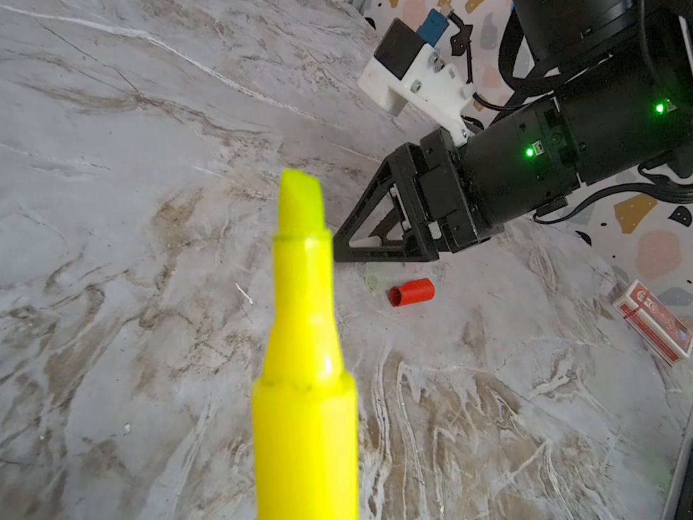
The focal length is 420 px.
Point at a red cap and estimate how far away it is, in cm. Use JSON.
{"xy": [415, 291], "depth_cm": 34.3}
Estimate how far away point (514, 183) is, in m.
0.248
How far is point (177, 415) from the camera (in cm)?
22.5
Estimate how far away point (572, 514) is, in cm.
30.3
